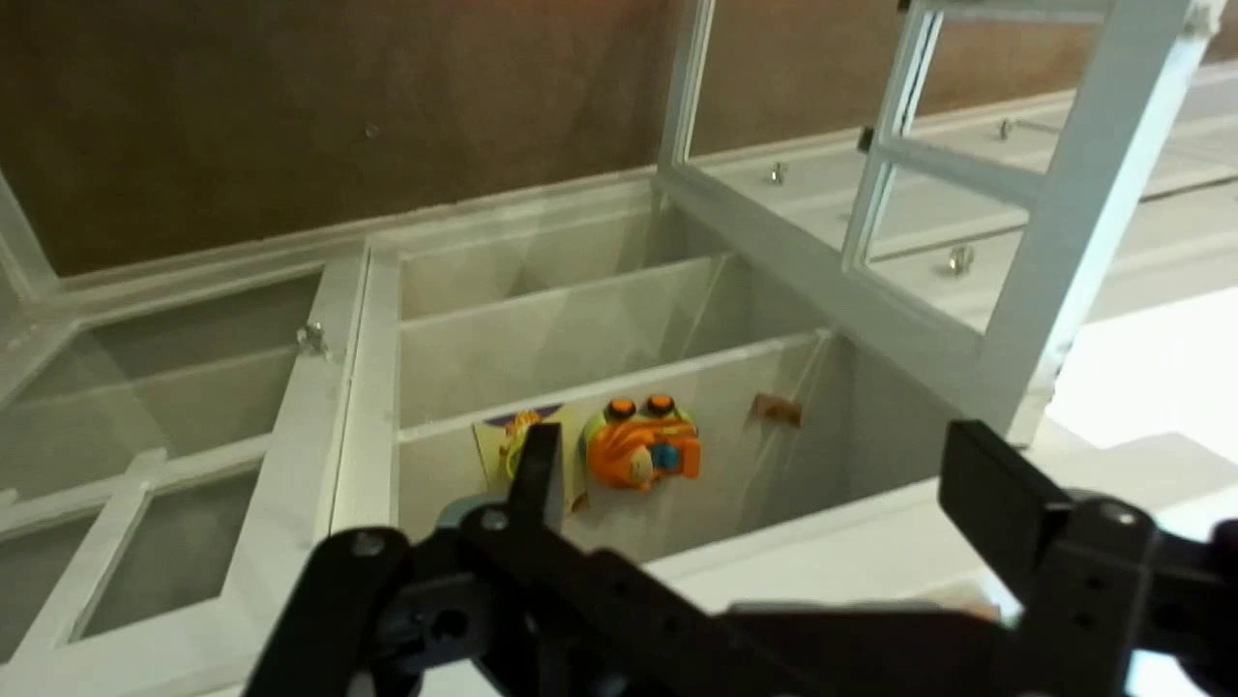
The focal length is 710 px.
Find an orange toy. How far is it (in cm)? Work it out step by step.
Pixel: (642, 446)
Edge pixels: (582, 450), (699, 437)
Size in pixels = √((699 − 582)² + (450 − 437)²) = 118 px
Actual size ≈ 12.5 cm
Depth = focal length × actual size ÷ size in pixels = 710 × 12.5 ÷ 118 = 75.2 cm
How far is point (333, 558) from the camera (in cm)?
10.5
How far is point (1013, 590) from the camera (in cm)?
13.3
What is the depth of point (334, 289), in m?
0.989
